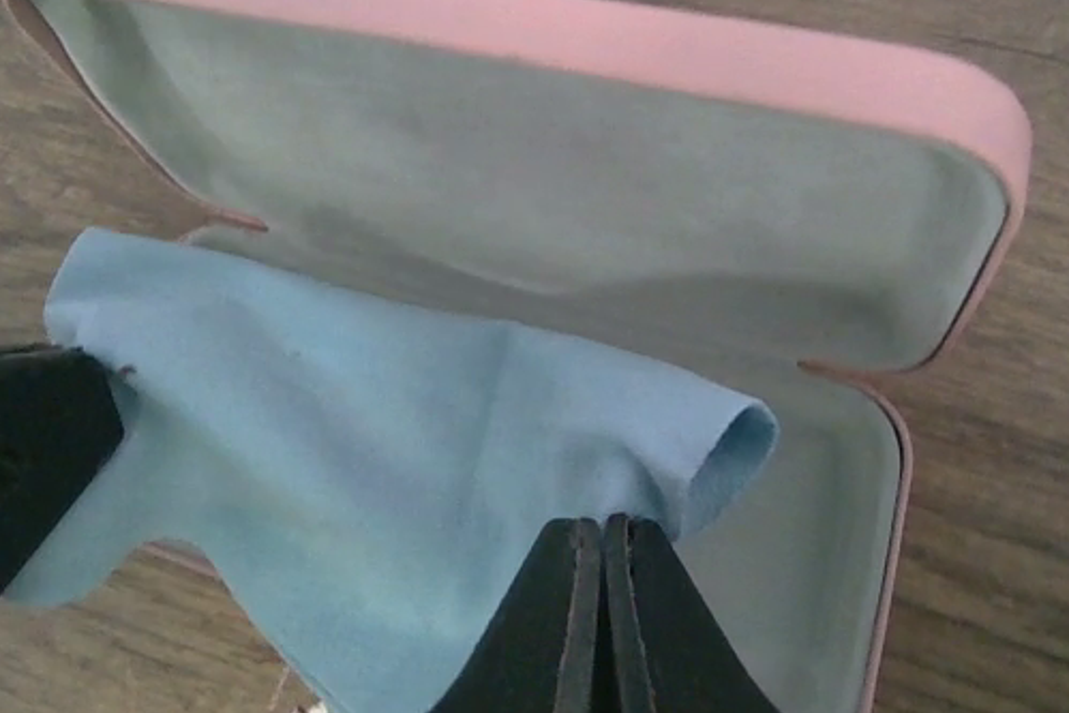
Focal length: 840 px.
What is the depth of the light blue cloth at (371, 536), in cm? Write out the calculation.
Real span ~ 5.7 cm
Edge pixels: (331, 706), (426, 310)
Span in the image = sqrt((426 - 331)**2 + (706 - 310)**2) = 407 px
Depth = focal length * real span / span in the image = 840 * 5.7 / 407 = 11.8 cm
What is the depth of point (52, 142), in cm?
22.7
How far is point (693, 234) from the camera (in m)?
0.15
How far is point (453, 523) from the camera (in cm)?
11.4
